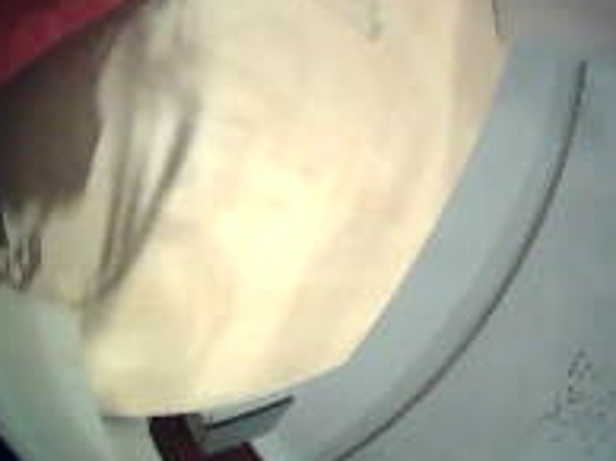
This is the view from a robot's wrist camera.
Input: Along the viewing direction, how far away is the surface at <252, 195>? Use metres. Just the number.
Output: 0.119
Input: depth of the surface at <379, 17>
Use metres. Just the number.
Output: 0.095
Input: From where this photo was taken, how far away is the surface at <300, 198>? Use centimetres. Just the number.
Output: 13.9
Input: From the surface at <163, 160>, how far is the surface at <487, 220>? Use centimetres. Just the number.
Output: 76.5
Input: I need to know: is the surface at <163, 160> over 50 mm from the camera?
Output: yes
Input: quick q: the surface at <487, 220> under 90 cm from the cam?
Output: yes
